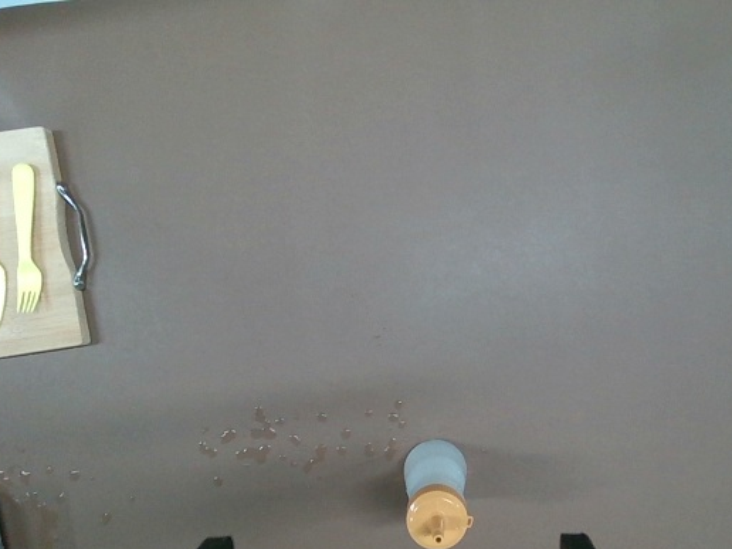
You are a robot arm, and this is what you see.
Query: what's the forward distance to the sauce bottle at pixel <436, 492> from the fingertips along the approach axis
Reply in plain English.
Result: Roughly 0.29 metres ahead of the tips.
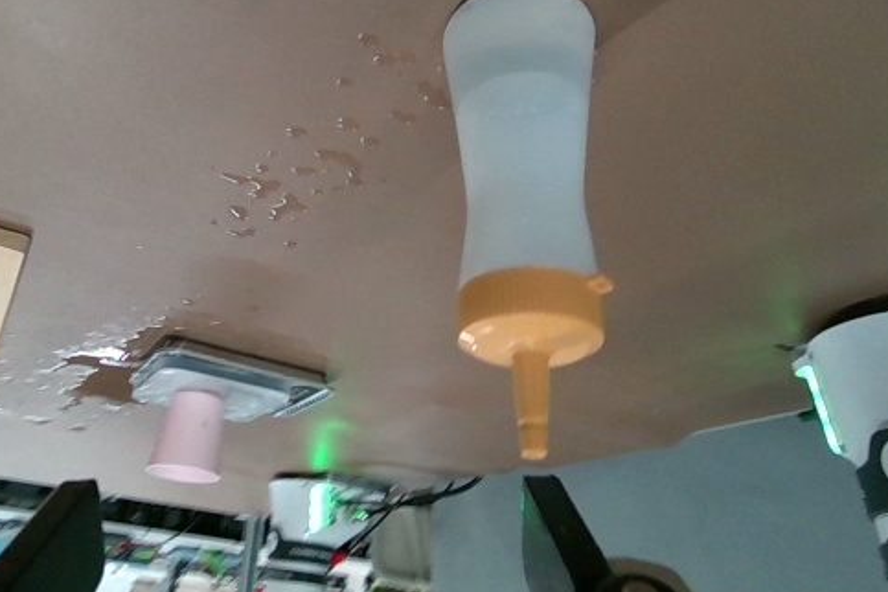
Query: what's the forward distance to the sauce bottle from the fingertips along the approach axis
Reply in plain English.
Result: Roughly 0.13 metres ahead of the tips.
